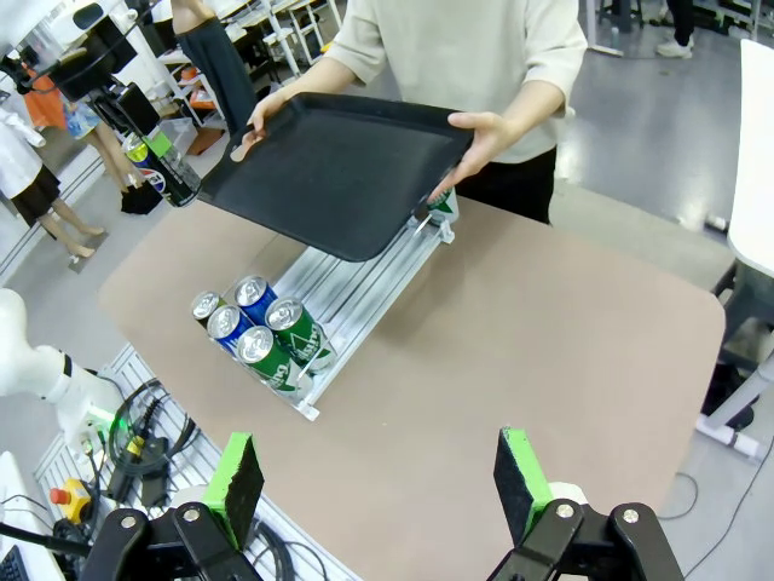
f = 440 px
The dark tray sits 61 centimetres from the camera.
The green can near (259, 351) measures 5 centimetres across.
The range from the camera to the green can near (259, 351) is 52 centimetres.
